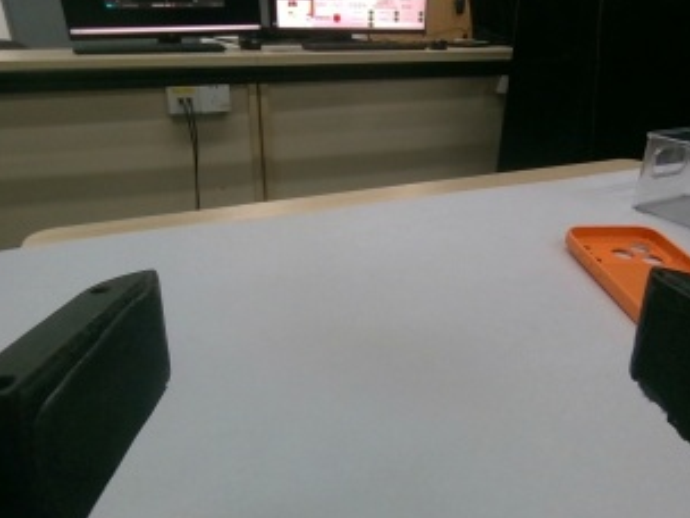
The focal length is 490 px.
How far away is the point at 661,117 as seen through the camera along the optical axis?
1238 mm

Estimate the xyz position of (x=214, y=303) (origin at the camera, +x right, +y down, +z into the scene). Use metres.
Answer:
(-0.085, 0.029, 0.321)

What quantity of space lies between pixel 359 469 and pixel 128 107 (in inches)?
53.52

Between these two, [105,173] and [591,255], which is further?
[105,173]

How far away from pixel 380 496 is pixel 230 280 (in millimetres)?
198

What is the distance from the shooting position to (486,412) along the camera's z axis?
0.232 meters

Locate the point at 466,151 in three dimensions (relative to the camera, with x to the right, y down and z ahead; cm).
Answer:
(46.2, -41.1, 186.8)

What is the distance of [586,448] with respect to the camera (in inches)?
8.38

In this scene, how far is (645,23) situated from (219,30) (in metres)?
1.286

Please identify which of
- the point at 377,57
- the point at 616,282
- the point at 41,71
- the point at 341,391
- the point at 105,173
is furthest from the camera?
the point at 377,57

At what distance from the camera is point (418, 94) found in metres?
1.677

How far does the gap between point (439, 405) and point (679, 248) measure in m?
0.259

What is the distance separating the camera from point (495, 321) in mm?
302

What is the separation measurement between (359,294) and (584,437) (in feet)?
0.523

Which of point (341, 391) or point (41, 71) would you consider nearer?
point (341, 391)

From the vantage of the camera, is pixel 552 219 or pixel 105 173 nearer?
pixel 552 219

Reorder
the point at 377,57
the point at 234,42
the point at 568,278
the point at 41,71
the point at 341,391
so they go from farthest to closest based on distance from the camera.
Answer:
the point at 234,42 > the point at 377,57 > the point at 41,71 > the point at 568,278 > the point at 341,391

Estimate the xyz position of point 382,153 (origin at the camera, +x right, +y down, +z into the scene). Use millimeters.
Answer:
(131, -371, 1730)

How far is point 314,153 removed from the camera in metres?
1.633

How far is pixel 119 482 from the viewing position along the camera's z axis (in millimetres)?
197

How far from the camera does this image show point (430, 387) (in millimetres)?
248

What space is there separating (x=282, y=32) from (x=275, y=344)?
168.5 cm

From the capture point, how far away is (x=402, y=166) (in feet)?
5.854
